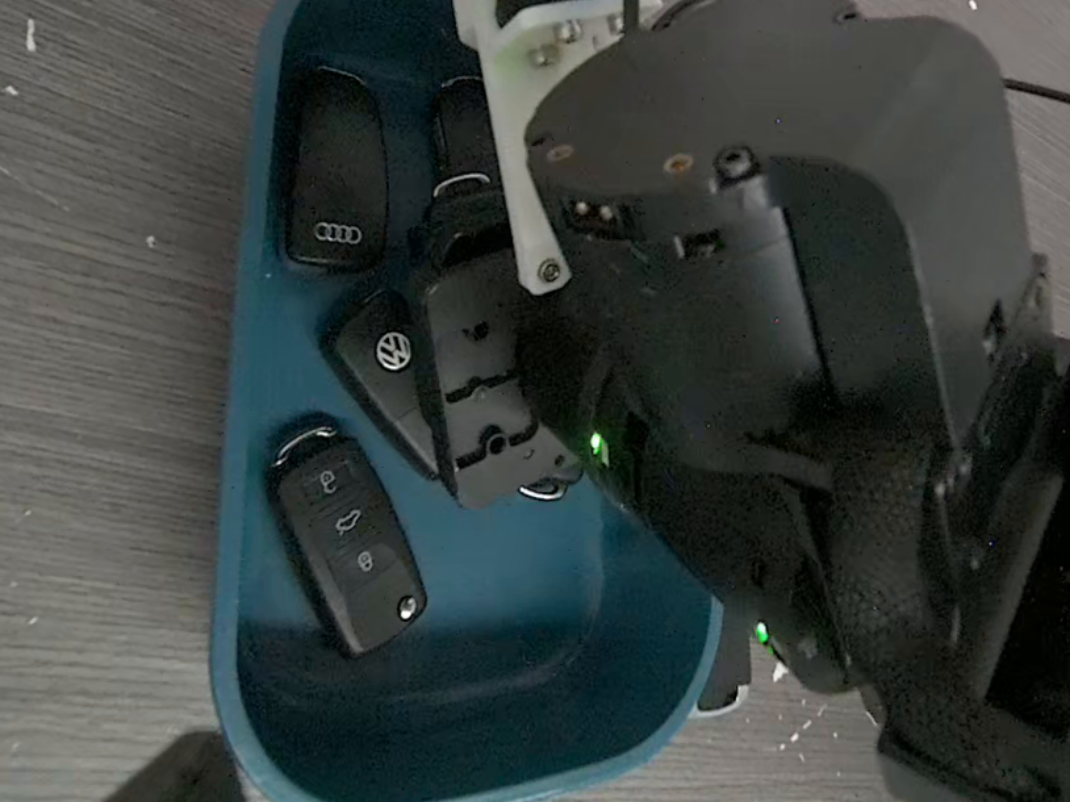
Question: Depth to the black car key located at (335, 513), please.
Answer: Depth: 28.5 centimetres.

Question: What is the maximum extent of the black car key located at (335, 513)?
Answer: Roughly 7.1 centimetres.

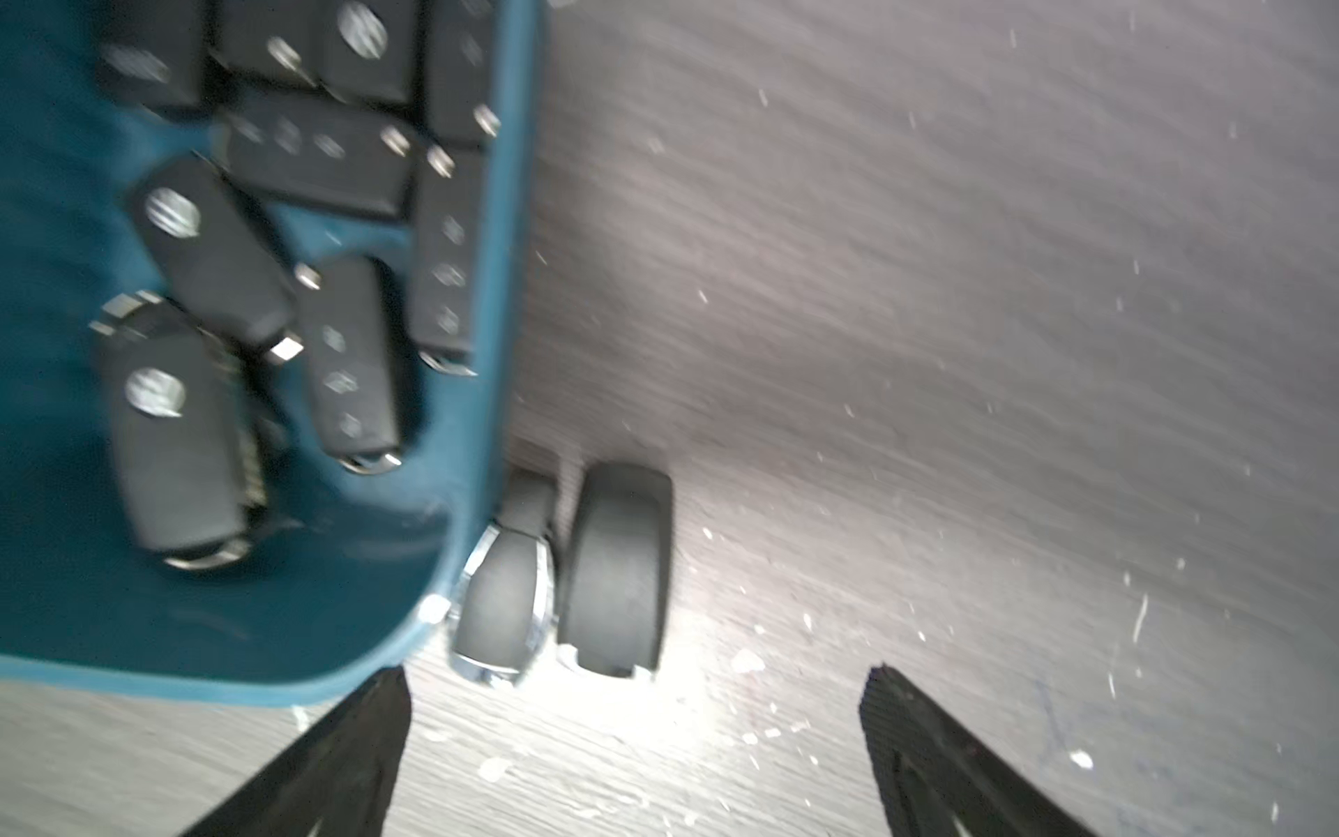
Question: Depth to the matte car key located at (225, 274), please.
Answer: Depth: 15.0 centimetres.

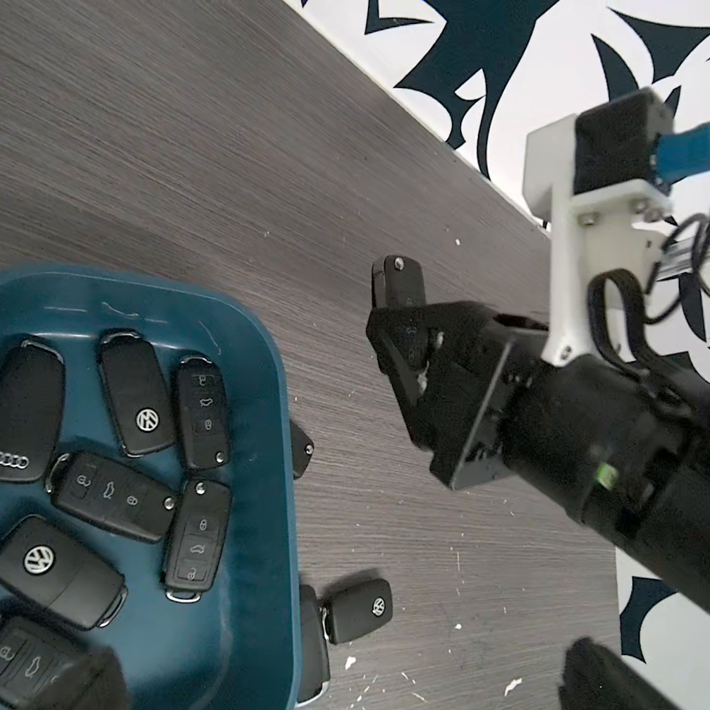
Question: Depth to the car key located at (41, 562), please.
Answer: Depth: 23.5 centimetres.

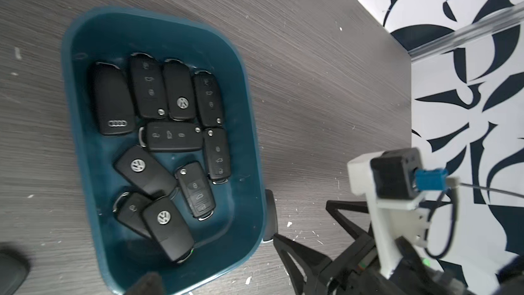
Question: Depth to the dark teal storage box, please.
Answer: Depth: 19.4 centimetres.

